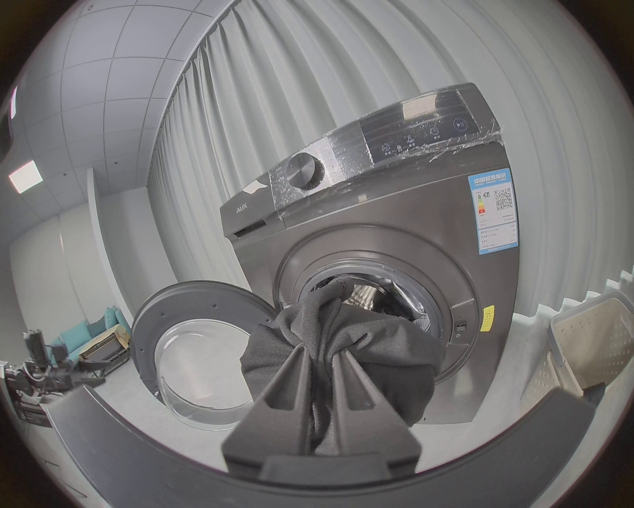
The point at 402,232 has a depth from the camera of 0.240 m.
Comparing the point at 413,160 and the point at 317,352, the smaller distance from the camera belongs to the point at 317,352.
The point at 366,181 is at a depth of 0.231 m.
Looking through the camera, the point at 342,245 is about 0.300 m away.
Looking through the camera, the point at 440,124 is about 0.157 m away.
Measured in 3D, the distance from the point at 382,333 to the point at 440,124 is 0.251 m.
